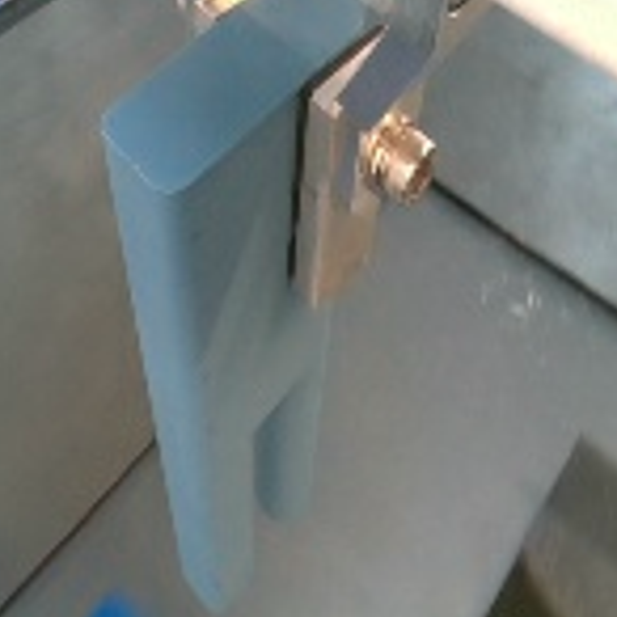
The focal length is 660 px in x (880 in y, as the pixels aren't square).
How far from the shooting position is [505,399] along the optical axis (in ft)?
1.557

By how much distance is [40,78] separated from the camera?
38.7cm

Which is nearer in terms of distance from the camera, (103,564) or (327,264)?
(327,264)

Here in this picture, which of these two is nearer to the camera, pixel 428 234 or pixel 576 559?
pixel 576 559

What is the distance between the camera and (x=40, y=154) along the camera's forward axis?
0.385m

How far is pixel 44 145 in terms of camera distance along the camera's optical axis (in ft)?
1.269

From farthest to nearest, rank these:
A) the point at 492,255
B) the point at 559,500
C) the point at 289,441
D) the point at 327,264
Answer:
the point at 492,255
the point at 559,500
the point at 289,441
the point at 327,264

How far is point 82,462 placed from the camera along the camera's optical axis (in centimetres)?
39.5

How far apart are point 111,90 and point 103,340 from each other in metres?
0.119

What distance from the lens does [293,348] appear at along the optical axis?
179 mm

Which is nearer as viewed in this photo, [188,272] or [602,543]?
[188,272]

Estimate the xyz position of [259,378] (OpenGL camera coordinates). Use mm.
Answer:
(-13, -14, -170)

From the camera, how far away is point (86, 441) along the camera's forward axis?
39.7 centimetres

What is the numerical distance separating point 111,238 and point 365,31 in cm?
31.3

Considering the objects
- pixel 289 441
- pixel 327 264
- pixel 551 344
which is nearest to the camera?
pixel 327 264

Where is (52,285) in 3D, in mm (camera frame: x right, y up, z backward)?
(-154, 11, -387)

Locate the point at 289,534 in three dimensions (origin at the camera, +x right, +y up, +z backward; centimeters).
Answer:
(-1.2, -10.6, -40.9)

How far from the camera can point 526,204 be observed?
0.541m

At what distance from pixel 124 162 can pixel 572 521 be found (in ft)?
1.247

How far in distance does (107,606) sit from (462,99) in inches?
16.17

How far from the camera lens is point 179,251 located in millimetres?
119

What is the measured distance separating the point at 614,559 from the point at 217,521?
0.307 meters

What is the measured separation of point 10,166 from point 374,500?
0.887 feet
